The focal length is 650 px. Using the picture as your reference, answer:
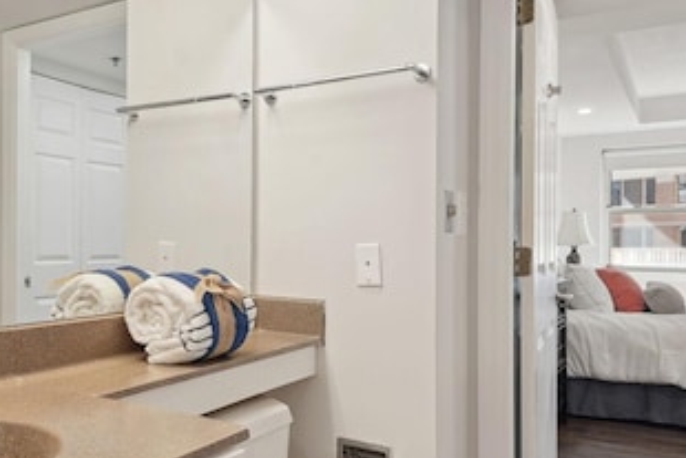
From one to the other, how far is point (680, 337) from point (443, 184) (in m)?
3.08

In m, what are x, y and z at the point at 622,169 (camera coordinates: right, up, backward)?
(2.84, 0.60, -7.42)

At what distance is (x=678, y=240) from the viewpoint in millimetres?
7232

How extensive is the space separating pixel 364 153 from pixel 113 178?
0.66 m

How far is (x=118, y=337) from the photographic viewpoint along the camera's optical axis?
1.50 meters

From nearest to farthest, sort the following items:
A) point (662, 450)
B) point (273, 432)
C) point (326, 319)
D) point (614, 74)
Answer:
1. point (273, 432)
2. point (326, 319)
3. point (662, 450)
4. point (614, 74)

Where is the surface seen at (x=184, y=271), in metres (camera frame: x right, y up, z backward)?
(-0.45, -0.12, -1.77)

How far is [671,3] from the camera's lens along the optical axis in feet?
10.8

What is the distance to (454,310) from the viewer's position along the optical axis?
179cm

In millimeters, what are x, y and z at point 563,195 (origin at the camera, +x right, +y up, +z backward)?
(2294, 340, -7542)

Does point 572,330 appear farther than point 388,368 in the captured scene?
Yes

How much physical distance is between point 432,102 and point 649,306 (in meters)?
3.55

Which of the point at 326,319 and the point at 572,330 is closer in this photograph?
the point at 326,319

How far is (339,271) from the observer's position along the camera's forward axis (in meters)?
1.79

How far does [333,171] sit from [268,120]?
26cm

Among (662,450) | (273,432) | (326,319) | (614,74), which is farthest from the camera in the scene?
(614,74)

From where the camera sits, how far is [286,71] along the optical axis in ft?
6.20

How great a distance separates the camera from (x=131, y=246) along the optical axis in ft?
5.40

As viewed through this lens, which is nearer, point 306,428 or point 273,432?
point 273,432

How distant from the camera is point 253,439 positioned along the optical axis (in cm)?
144

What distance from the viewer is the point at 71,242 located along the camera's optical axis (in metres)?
1.48

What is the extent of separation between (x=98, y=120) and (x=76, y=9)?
0.26 metres

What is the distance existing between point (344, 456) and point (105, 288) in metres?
0.79
